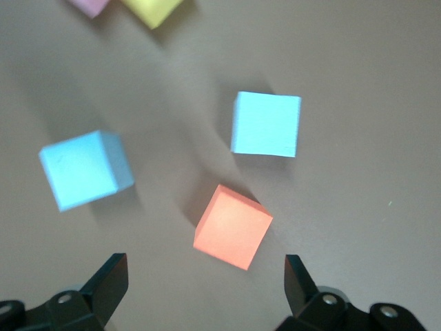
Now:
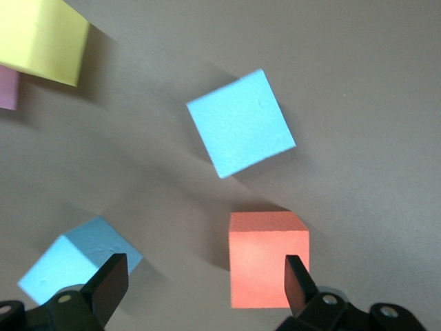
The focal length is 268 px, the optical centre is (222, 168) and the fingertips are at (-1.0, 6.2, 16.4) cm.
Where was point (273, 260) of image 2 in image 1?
[241, 227]
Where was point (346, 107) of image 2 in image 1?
[333, 153]
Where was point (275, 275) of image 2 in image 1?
[235, 237]
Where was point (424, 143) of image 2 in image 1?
[369, 204]
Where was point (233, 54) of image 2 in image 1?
[280, 75]
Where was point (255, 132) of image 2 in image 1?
[274, 134]
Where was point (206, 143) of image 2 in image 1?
[238, 124]
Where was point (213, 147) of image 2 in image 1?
[242, 130]
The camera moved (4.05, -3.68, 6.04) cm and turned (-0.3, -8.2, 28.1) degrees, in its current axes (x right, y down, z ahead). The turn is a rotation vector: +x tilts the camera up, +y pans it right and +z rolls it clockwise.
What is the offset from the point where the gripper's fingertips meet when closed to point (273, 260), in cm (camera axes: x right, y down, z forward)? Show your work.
In image 1: (241, 227)
Lens distortion: small
Without the rotation = (241, 227) rotated by (0.3, 8.2, -28.1) degrees = (305, 201)
Parallax in y = 201 - 260 = -59 px
Pixels from centre = 201 - 168 = 33 px
Depth = (focal length · move down - pixels from centre · move ahead) / parallax = (268 · (-3.68) - 33 · 6.04) / (-59) = (-986.24 - 199.32) / (-59) = -1185.56 / (-59) = 20.1 cm
Right of the camera = (x - centre x) · depth / focal length = (273 - 222) · 20.1 / 268 = 3.8 cm
Down from the camera = (y - centre y) · depth / focal length = (260 - 168) · 20.1 / 268 = 6.9 cm
From the fingertips = (right, down, depth) - fingertips = (3.8, 6.9, 20.1) - (-1.0, 6.2, 16.4) = (4.8, 0.7, 3.7) cm
Between the fingers? no
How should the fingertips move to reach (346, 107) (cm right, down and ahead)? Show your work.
In image 1: (333, 153)
Lens distortion: small
Without the rotation = (333, 153) rotated by (0.3, 8.2, -28.1) degrees = (357, 87)
Parallax in y = 87 - 107 = -20 px
Pixels from centre = 87 - 168 = -81 px
Depth = (focal length · move down - pixels from centre · move ahead) / parallax = (268 · (-3.68) - (-81) · 6.04) / (-20) = (-986.24 - (-489.24)) / (-20) = -497 / (-20) = 24.9 cm
Right of the camera = (x - centre x) · depth / focal length = (346 - 222) · 24.9 / 268 = 11.5 cm
Down from the camera = (y - centre y) · depth / focal length = (107 - 168) · 24.9 / 268 = -5.7 cm
From the fingertips = (right, down, depth) - fingertips = (11.5, -5.7, 24.9) - (-1.0, 6.2, 16.4) = (12.5, -11.9, 8.5) cm
Between the fingers? no
